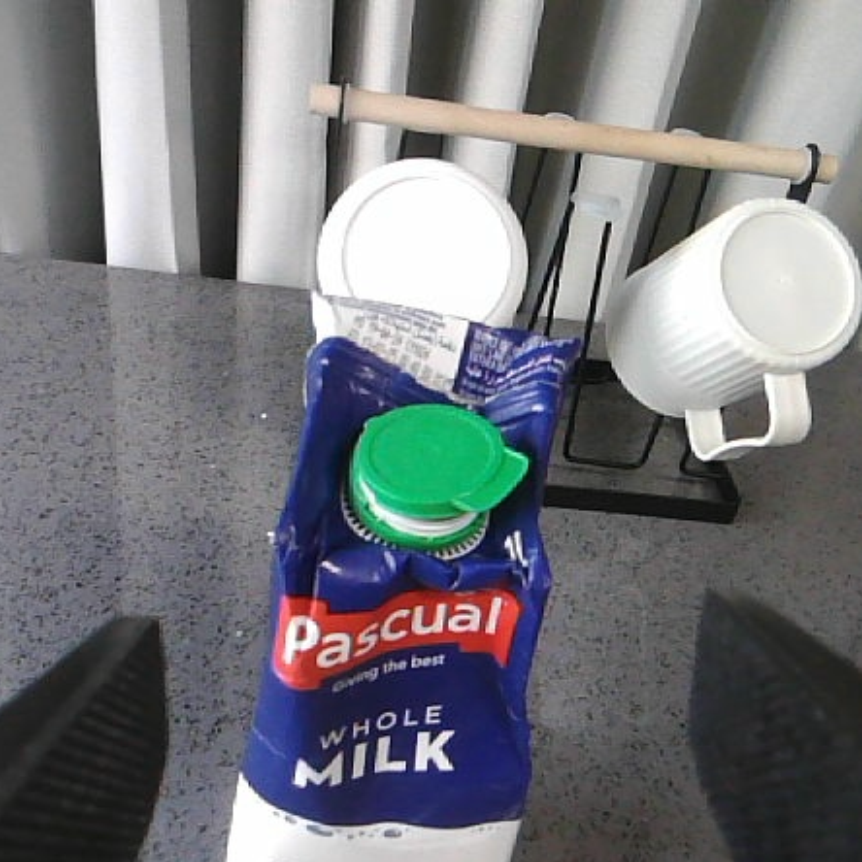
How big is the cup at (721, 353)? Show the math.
Physical size ≈ 11.4 cm
Edges: (645, 404), (857, 263)
Size in the image = √((857 − 645)² + (404 − 263)²) = 255 px
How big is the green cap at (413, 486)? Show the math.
Physical size ≈ 3.2 cm
Edges: (375, 533), (475, 414)
Size in the image = √((475 − 375)² + (533 − 414)²) = 155 px
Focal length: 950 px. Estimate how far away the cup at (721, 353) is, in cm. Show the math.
Distance = focal length × physical size ÷ size in the image = 950 × 11.4 ÷ 255 = 42.5 cm
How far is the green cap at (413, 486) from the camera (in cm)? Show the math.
Distance = focal length × physical size ÷ size in the image = 950 × 3.2 ÷ 155 = 19.6 cm
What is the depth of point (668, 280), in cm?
41.8
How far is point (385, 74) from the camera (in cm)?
52.3
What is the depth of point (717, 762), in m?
0.104
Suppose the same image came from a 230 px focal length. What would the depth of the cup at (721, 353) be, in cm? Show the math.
Distance = focal length × physical size ÷ size in the image = 230 × 11.4 ÷ 255 = 10.3 cm
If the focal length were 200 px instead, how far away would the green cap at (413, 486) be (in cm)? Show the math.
Distance = focal length × physical size ÷ size in the image = 200 × 3.2 ÷ 155 = 4.1 cm
